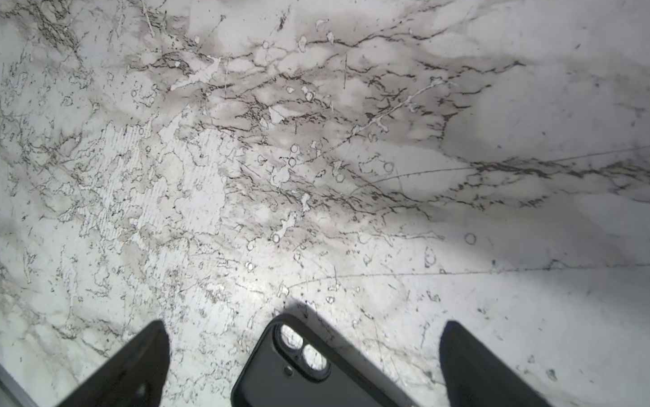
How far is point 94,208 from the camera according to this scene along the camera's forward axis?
247 mm

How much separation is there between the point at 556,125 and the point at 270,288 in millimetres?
178

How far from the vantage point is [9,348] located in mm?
290

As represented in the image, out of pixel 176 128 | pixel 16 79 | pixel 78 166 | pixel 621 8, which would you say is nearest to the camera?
pixel 621 8

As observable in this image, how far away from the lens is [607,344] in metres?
0.151

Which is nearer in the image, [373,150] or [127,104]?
[373,150]

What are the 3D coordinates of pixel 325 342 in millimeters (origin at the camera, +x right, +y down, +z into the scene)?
(-1, 77, 192)

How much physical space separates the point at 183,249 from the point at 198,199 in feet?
0.121

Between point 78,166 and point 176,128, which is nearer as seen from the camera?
point 176,128

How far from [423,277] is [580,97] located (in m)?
0.111

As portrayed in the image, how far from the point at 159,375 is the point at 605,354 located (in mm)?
184

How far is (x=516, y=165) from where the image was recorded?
15.5cm

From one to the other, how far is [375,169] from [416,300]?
70mm

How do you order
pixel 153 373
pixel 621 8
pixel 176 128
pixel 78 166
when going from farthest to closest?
pixel 78 166 > pixel 176 128 > pixel 621 8 > pixel 153 373

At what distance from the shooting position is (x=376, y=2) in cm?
16.9

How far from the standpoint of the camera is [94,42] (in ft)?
0.787

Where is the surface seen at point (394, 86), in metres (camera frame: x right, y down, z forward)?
(0.039, -0.063, 0.169)

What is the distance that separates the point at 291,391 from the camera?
0.197 metres

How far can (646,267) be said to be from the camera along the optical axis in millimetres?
144

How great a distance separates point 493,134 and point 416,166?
0.040 meters

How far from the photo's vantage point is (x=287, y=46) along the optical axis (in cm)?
18.7

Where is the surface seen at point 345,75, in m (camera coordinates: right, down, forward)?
(0.012, -0.073, 0.177)

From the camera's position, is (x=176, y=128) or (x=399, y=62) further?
(x=176, y=128)
